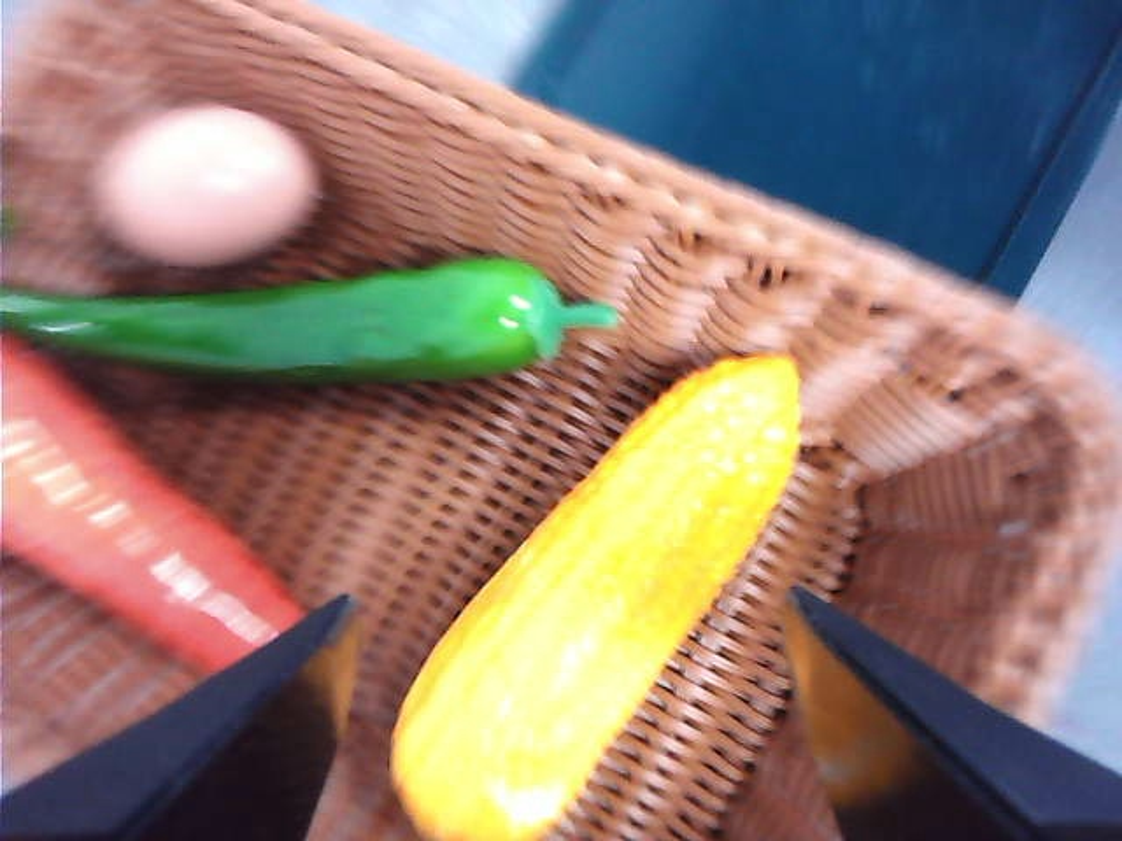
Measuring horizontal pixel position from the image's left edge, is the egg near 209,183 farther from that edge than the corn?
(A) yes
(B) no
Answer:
B
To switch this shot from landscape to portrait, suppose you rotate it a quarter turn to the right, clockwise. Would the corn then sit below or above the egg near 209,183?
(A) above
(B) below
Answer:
B
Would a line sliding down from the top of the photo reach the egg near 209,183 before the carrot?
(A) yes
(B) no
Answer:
A
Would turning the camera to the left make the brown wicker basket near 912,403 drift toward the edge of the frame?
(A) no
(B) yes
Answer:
B
